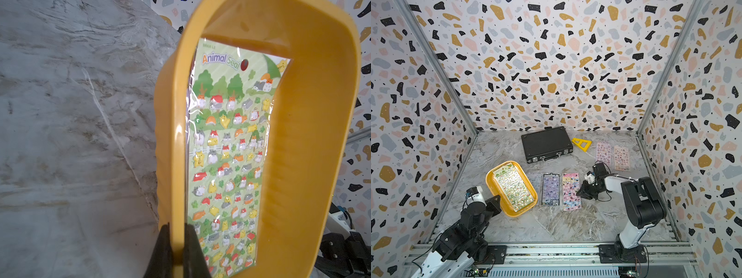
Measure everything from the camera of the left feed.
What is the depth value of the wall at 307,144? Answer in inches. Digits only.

5.9

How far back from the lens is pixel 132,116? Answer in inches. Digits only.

10.2

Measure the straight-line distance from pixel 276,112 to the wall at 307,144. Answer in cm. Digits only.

3.8

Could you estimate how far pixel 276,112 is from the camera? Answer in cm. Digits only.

16.3

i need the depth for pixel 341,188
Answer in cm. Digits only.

71.7

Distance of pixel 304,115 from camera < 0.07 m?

No

